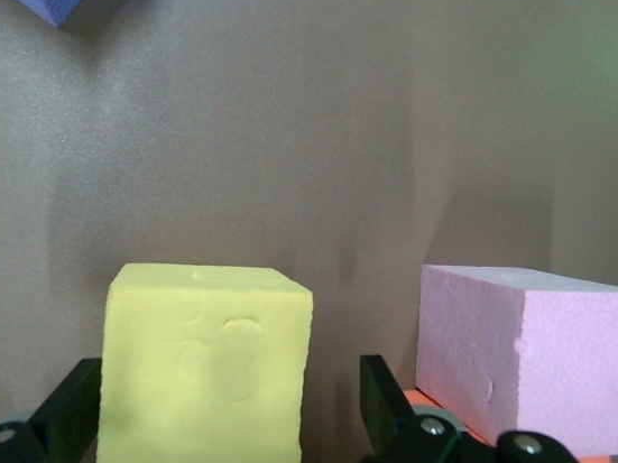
Would a right-to-left scan of this photo reach the purple block seen at (519, 342) before the yellow matte foam cube seen at (208, 342)? Answer in JSON.
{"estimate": "yes"}

To give the purple block seen at (519, 342) more sideways clearance from the yellow matte foam cube seen at (208, 342), which way should the purple block seen at (519, 342) be slid in the image, left or right? Answer in JSON.
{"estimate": "right"}

